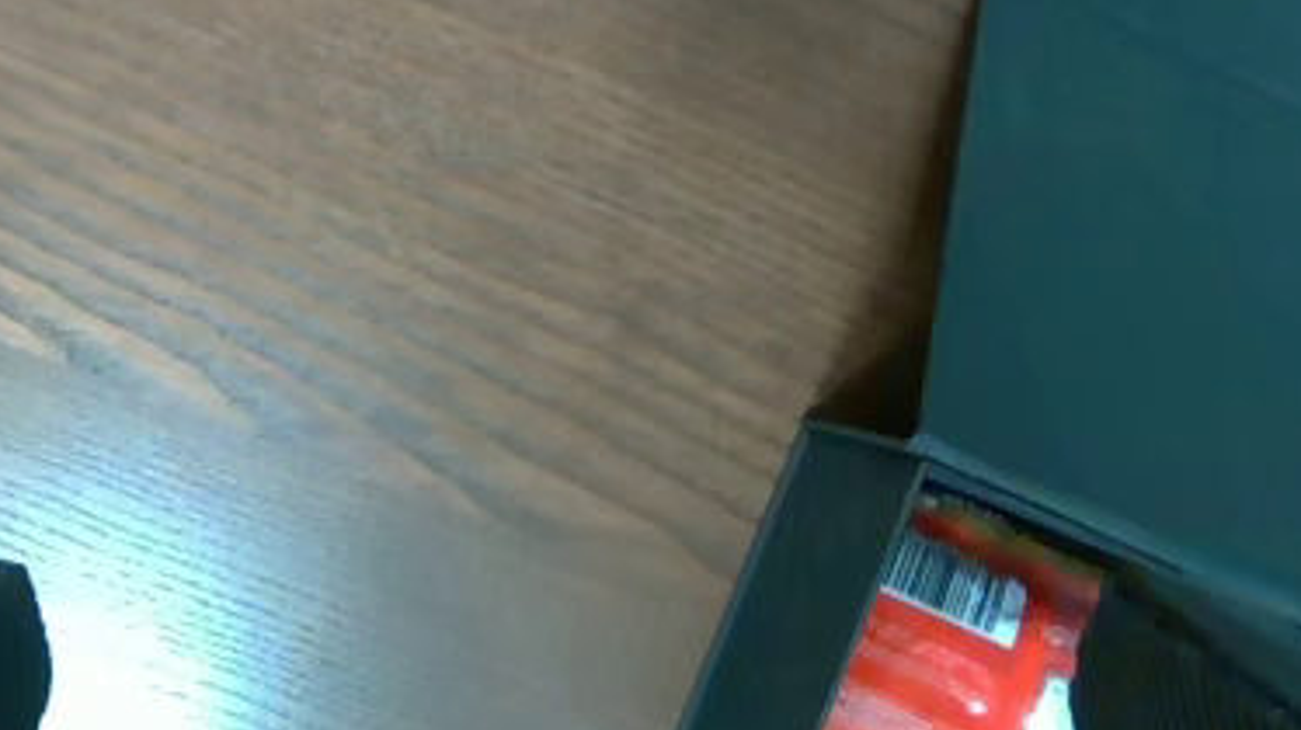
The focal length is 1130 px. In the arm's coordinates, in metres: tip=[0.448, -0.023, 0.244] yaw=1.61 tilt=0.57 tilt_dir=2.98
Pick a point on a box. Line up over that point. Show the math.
Box: at (1226, 370)
Spot straight below the gripper: (441, 420)
Error right in the picture ≈ 0.220 m
Error up in the picture ≈ 0.018 m
Picture right, in the arm's axes = (cos(yaw), sin(yaw)) = (cos(1.61), sin(1.61)) = (-0.039, 0.999)
Picture up, in the arm's axes = (-sin(yaw), cos(yaw)) = (-0.999, -0.039)
Move = error right × picture right + error up × picture up = 0.220 × (-0.039, 0.999) + 0.018 × (-0.999, -0.039) = (-0.027, 0.219) m
New position = tip + move = (0.448, -0.023) + (-0.027, 0.219) = (0.421, 0.196) m
Distance to move = √((-0.027)² + 0.219²) = 0.221 m
Already lined up (within 0.02 m)? 0.221 ≥ 0.02, so no
